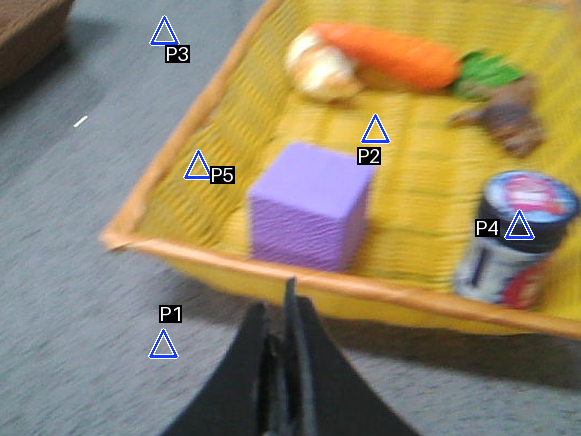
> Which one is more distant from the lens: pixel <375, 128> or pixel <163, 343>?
Pixel <375, 128>, it's more distant.
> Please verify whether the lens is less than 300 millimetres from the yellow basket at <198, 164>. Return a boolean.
False
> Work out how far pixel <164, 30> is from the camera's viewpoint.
It's roughly 650 millimetres from the lens.
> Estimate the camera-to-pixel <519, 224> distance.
Roughly 273 millimetres from the viewpoint.
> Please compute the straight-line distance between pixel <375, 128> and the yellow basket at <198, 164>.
roughly 181 millimetres
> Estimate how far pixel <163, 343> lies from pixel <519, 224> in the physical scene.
Around 206 millimetres, point to point.
